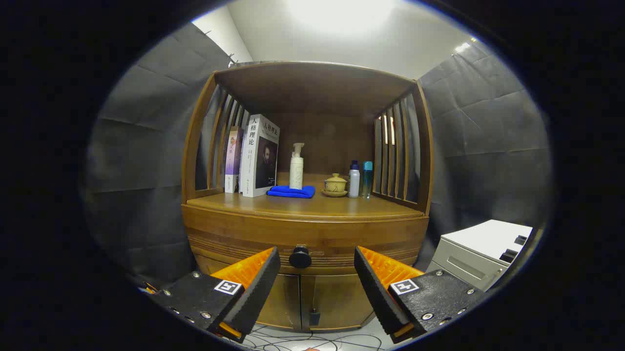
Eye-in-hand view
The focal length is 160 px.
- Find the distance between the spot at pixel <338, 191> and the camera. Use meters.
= 0.514
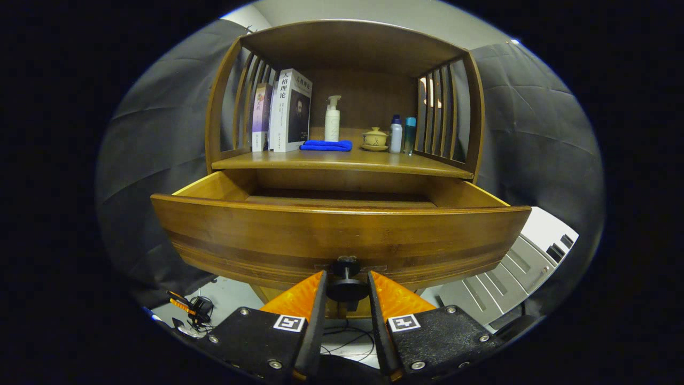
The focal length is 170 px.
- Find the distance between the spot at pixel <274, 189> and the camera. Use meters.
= 0.475
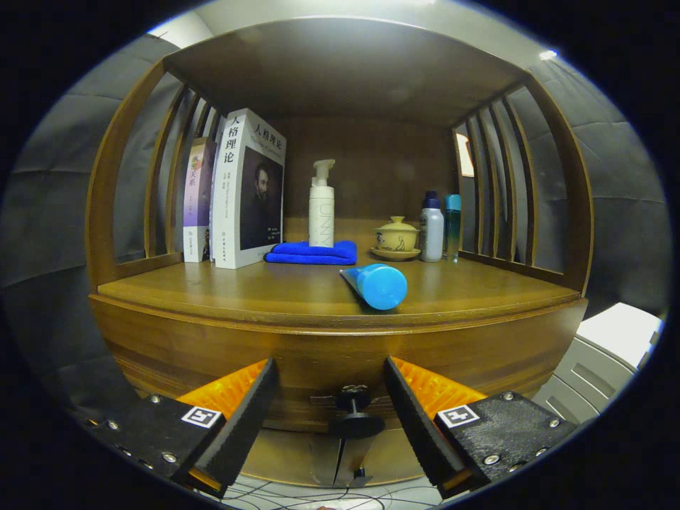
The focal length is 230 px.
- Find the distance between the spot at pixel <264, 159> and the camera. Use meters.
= 0.333
